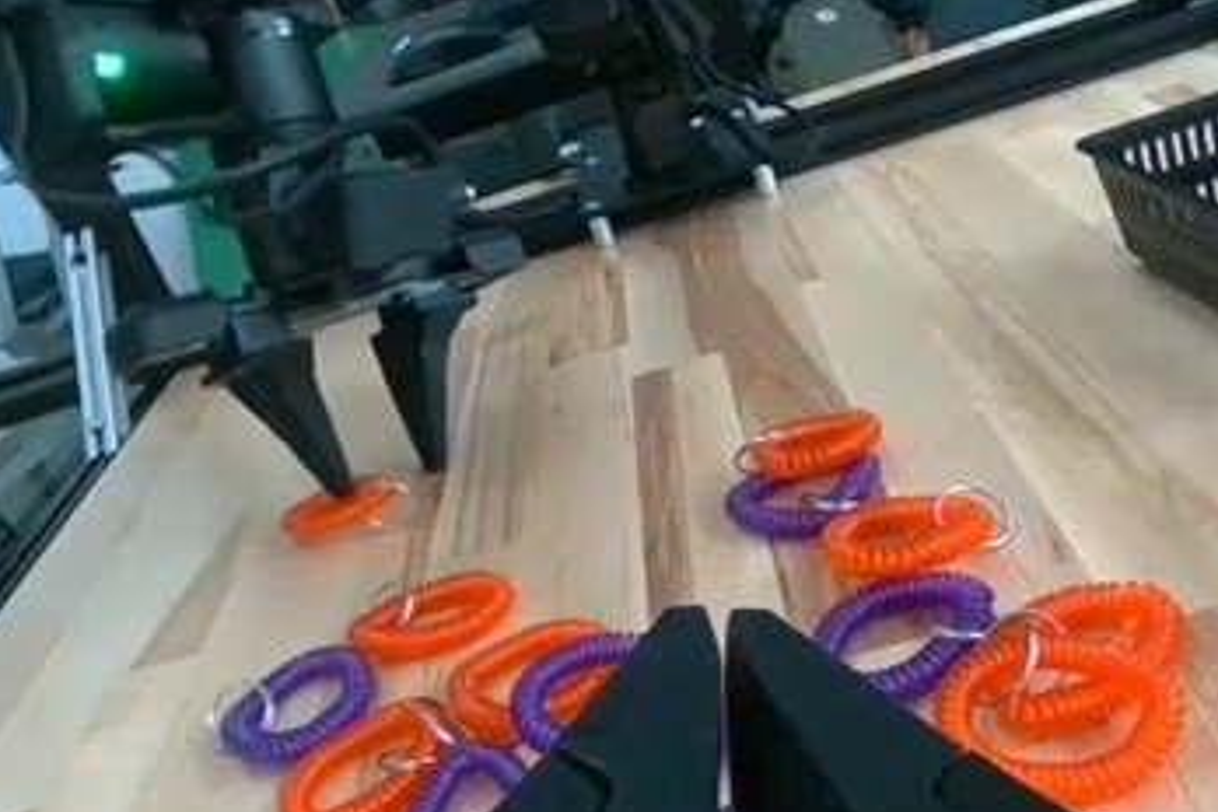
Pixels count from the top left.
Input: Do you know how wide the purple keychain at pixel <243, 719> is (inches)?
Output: roughly 2 inches
